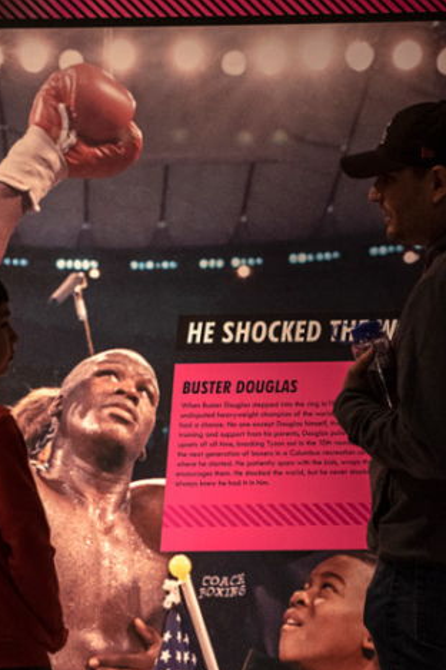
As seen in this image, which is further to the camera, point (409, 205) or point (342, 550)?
point (342, 550)

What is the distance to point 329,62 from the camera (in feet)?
11.5

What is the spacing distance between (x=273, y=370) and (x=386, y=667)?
40.1 inches

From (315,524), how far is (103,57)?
1.11 metres

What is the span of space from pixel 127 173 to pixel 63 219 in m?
0.17

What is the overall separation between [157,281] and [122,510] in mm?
509

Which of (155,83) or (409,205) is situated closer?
(409,205)

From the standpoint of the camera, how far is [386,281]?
139 inches

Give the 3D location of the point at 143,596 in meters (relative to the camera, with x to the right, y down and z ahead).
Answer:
(-0.18, 0.58, 3.53)

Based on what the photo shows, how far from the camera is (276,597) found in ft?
11.6

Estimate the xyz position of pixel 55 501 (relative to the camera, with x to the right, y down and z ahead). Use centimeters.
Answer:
(-37, 37, 352)

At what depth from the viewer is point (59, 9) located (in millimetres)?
3498

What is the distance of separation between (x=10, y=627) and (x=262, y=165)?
1341 millimetres

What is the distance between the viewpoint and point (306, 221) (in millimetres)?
3515

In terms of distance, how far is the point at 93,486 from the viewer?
11.5 feet

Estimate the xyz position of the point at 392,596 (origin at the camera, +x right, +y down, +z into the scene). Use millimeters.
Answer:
(280, 431, 2621)

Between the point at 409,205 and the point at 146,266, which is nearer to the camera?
the point at 409,205

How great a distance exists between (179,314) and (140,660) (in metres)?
0.77

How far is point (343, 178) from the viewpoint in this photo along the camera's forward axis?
138 inches

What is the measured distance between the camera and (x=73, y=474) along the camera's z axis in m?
3.52

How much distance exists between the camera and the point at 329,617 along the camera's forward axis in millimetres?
3520
